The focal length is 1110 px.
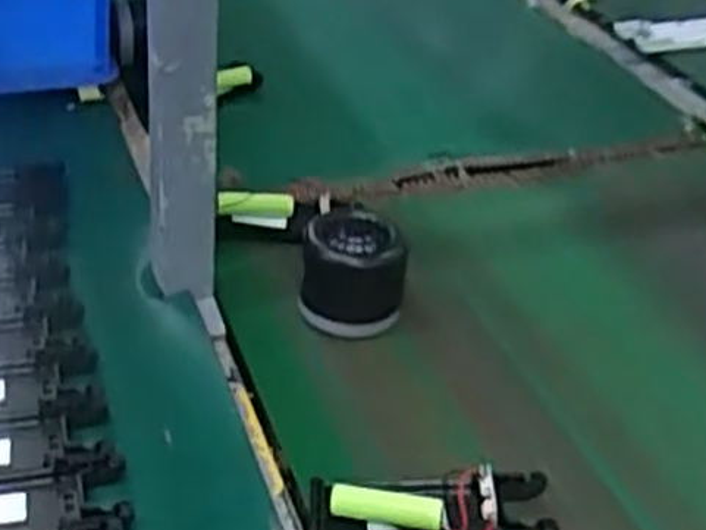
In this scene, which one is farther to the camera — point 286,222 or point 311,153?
point 311,153

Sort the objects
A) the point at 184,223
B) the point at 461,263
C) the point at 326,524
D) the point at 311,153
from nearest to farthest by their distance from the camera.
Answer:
the point at 326,524
the point at 184,223
the point at 461,263
the point at 311,153

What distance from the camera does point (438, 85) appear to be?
1.213m

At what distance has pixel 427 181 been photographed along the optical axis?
0.782m

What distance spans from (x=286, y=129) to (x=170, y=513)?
0.479 meters

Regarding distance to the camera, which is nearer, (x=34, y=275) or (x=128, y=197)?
(x=34, y=275)

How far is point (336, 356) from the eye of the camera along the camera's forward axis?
25.10 inches

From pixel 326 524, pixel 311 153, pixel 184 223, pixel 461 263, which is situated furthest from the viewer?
pixel 311 153

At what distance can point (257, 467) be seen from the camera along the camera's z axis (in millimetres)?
519

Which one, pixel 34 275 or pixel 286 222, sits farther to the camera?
pixel 286 222

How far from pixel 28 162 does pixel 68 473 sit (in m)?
0.308

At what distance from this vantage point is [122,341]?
57.1cm

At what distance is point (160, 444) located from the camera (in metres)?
0.519

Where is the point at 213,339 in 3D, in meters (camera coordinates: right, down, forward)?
(-0.076, 0.041, 0.604)

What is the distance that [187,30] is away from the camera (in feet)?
1.749

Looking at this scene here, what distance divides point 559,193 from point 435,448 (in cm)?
25.2

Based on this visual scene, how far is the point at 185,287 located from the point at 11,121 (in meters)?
0.264

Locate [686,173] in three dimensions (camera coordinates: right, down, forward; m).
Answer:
(0.230, -0.064, 0.815)

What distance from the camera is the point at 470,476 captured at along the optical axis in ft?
1.703

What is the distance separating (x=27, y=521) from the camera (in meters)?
0.468

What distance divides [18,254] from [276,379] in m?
0.168

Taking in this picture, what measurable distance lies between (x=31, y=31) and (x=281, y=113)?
21.4 cm

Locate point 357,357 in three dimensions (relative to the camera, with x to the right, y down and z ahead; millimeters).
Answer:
(2, 52, 635)
